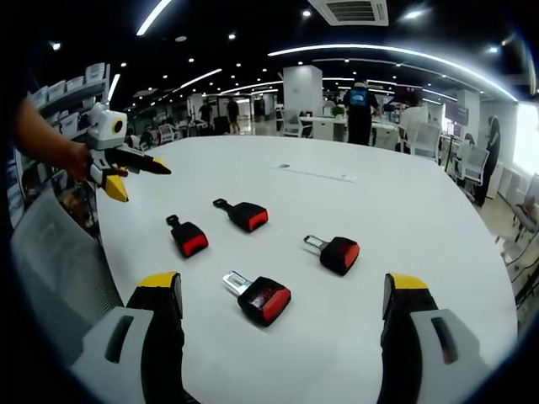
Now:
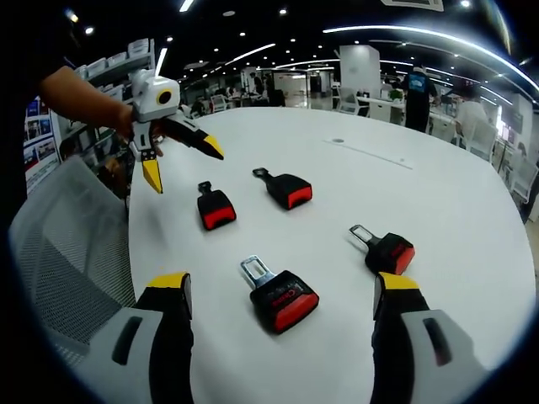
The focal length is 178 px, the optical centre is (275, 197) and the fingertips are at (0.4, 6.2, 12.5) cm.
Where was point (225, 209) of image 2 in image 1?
[198, 237]
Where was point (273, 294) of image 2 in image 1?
[255, 294]
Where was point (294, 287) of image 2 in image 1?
[270, 286]
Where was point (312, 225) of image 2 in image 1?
[272, 241]
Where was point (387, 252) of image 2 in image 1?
[336, 251]
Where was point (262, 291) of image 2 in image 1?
[246, 294]
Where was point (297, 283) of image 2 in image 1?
[272, 283]
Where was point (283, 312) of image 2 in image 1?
[268, 305]
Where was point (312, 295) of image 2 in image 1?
[286, 290]
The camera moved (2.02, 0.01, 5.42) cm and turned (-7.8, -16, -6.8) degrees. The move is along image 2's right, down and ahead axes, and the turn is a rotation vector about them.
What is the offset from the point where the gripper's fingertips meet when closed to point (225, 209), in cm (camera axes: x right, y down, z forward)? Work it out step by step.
In image 1: (198, 237)
Lens distortion: too large to triangulate
Estimated depth ≈ 24.4 cm
Right of the camera ≈ -7.0 cm
Down from the camera ≈ 1.7 cm
Offset = (right, down, depth) − fingertips = (-7.0, 1.7, 24.4) − (0.4, 6.2, 12.5) = (-7.4, -4.5, 11.9) cm
Would closing now pinch that exact spot? no
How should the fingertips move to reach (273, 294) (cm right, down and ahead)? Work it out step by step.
In image 1: (255, 294)
Lens distortion: large, but it has little effect on this depth
Without the rotation = (255, 294) rotated by (7.8, 16, 6.8) degrees = (295, 265)
Disparity in y = 265 − 294 = -29 px
Pixels from centre = 265 − 197 = 68 px
Depth = (focal length × move down − pixels from centre × move ahead) / disparity = (178 × 0.01 − 68 × 5.42) / (-29) = (1.78 − 368.56) / (-29) = -366.78 / (-29) = 12.6 cm
Right of the camera ≈ -0.1 cm
Down from the camera ≈ 7.6 cm
Offset = (right, down, depth) − fingertips = (-0.1, 7.6, 12.6) − (0.4, 6.2, 12.5) = (-0.5, 1.4, 0.1) cm
Would closing now pinch that exact spot? maybe
